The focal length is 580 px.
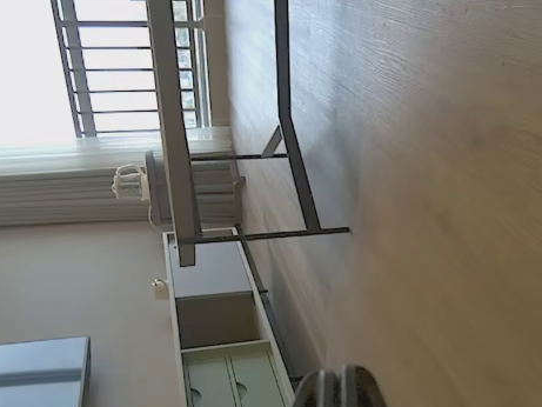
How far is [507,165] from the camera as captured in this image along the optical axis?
84.2cm

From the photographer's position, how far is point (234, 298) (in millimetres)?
2393

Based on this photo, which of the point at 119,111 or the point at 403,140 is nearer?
the point at 403,140

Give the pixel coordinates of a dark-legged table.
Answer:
(173, 92)

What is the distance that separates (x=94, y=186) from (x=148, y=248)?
583 mm

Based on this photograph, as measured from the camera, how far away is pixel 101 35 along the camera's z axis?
388.7 cm

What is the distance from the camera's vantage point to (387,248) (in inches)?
53.17

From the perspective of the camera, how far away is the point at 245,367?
199.2cm

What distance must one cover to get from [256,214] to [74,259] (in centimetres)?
111.9

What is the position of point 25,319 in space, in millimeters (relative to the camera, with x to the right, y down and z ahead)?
(-1219, 585, 2992)

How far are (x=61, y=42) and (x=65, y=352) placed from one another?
82.48 inches

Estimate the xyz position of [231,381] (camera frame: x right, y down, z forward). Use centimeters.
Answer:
(-13.6, 59.8, 192.4)

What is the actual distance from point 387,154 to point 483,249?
1.490ft

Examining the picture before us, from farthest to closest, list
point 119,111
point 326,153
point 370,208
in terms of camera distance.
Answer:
point 119,111 → point 326,153 → point 370,208

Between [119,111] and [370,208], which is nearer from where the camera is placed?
[370,208]

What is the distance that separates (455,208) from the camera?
101.0 cm

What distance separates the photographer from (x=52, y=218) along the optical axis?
12.861ft

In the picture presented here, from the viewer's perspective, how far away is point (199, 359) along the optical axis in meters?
2.028

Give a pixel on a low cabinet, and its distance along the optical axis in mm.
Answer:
(223, 375), 1947 mm
